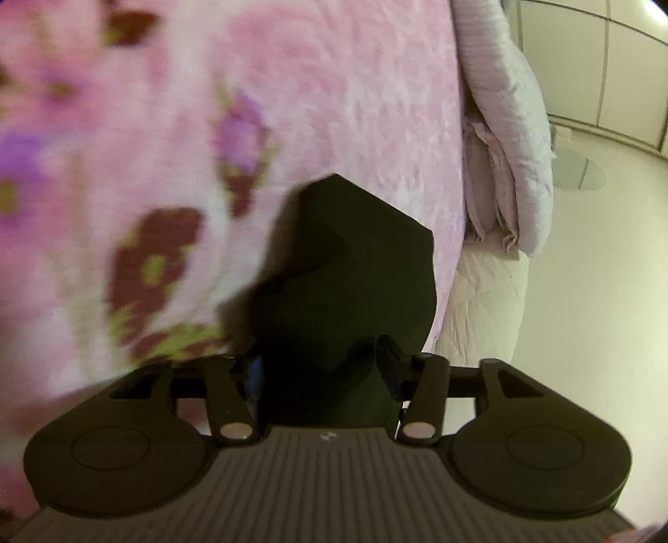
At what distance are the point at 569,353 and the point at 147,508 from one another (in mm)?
1254

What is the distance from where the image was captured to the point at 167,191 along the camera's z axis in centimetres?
8.6

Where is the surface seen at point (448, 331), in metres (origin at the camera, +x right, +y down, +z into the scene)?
(0.328, 0.175, 0.818)

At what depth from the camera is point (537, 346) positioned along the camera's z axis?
0.920 metres

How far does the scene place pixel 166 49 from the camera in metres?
0.067

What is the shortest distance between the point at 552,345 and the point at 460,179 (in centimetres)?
76.5

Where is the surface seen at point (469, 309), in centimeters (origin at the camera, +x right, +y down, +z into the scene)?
(39.9, 11.5, 83.3)

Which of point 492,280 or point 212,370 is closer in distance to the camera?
point 212,370

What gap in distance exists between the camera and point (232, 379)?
8.6 cm

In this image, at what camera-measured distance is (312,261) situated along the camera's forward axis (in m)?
0.144

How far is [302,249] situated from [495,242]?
89.9cm

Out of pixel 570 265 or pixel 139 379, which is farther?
pixel 570 265

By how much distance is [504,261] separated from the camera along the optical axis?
855 millimetres

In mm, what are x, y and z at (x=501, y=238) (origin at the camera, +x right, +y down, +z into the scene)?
(523, -95, 856)

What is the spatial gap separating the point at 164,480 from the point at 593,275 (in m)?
1.397

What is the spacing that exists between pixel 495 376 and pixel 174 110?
0.126m

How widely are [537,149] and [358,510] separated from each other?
0.875m

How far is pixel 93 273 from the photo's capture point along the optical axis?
0.227 ft

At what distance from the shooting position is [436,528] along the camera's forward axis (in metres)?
0.035

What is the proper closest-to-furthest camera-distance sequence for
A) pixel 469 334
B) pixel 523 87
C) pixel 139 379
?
pixel 139 379 < pixel 523 87 < pixel 469 334

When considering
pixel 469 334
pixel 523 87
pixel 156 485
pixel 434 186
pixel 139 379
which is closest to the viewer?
pixel 156 485

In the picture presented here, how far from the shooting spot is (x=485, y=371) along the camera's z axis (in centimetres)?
8.3

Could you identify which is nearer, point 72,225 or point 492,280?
point 72,225
